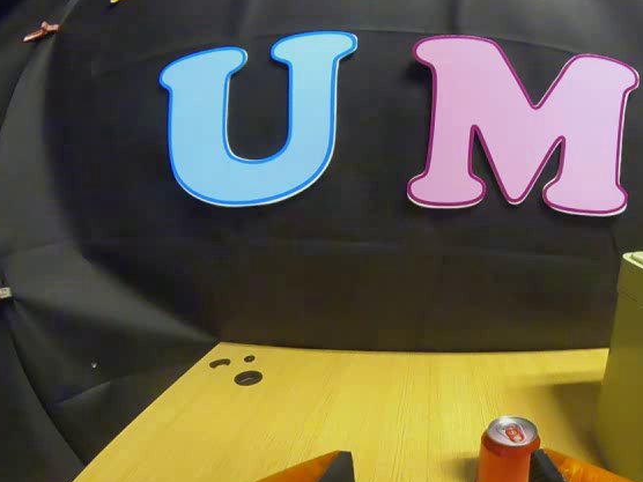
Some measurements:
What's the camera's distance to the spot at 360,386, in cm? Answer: 56.0 cm.
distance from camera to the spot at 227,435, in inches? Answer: 17.9 in.
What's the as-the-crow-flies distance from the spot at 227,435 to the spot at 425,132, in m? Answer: 0.571 m.
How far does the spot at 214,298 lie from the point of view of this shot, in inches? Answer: 27.3 in.
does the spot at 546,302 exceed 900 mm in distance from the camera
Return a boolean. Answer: False
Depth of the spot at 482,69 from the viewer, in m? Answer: 0.455 m.
